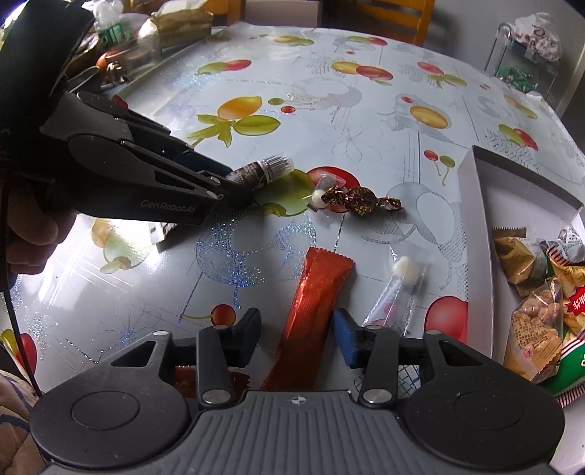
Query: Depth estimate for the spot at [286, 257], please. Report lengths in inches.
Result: 7.8in
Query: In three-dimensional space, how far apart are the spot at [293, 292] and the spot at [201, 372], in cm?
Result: 12.0cm
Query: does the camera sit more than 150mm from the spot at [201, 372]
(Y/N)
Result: N
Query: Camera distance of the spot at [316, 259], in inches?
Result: 7.4in
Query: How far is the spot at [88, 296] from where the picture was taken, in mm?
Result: 175mm
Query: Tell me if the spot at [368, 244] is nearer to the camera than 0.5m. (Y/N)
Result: Y
